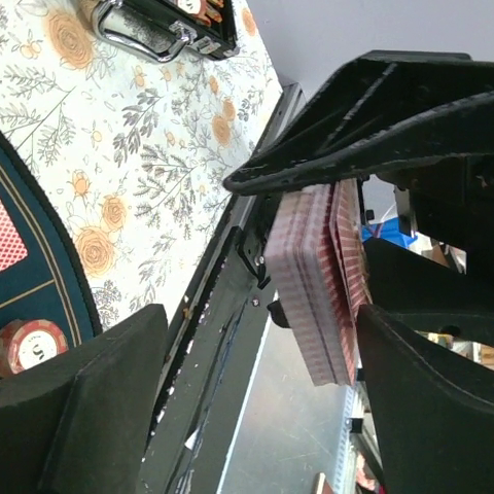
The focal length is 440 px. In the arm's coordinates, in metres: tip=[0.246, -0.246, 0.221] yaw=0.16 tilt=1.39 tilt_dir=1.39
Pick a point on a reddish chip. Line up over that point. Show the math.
Reddish chip: pixel (29, 342)
Spot straight below the gripper: (263, 307)
Error right in the picture ≈ 0.044 m, ignoring height (the point only appears left of the landing spot because of the viewpoint)
Error up in the picture ≈ 0.001 m
Picture right, in the arm's axes = (cos(yaw), sin(yaw)) = (cos(0.16), sin(0.16)) = (0.987, 0.159)
Picture up, in the arm's axes = (-sin(yaw), cos(yaw)) = (-0.159, 0.987)
Move = error right × picture right + error up × picture up = 0.044 × (0.987, 0.159) + 0.001 × (-0.159, 0.987) = (0.043, 0.008) m
Goal = tip + move = (0.246, -0.246) + (0.043, 0.008) = (0.289, -0.238) m
Distance to move = √(0.043² + 0.008²) = 0.044 m
Lined up before the move (within 0.02 m)? 0.044 ≥ 0.02, so no
